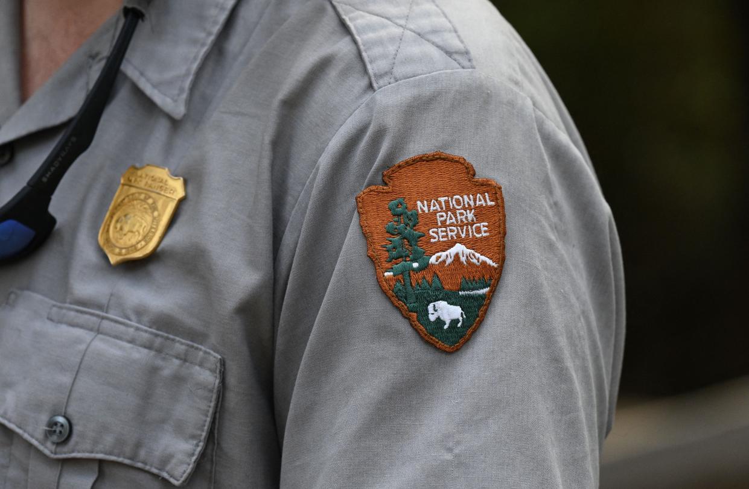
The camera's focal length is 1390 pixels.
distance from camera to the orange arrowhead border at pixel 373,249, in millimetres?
Around 638 mm.

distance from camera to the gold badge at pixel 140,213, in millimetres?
Around 694 mm.

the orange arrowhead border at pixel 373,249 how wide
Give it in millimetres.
Approximately 64 mm.

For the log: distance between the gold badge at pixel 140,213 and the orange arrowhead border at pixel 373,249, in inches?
It's about 5.1 in.

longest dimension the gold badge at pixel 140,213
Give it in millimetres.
My estimate is 55 mm.

